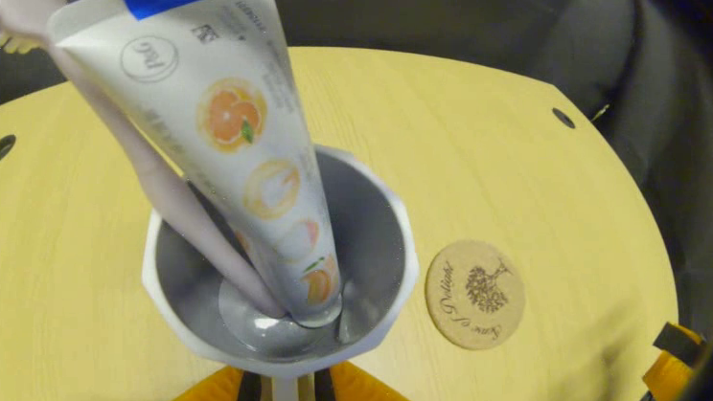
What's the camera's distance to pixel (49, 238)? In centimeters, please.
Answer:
14.9 cm.
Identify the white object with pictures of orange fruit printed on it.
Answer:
It is a squeeze tube, like one for toothpaste.
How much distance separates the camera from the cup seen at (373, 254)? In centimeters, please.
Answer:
11.4 cm.
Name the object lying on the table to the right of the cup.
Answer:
It is a round cork coaster with a tree printed on it.
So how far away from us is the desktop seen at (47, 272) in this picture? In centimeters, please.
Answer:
13.5 cm.
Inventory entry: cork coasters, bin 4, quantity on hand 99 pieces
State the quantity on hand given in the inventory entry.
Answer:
The quantity on hand is 99 pieces.
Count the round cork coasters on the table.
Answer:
Just one.
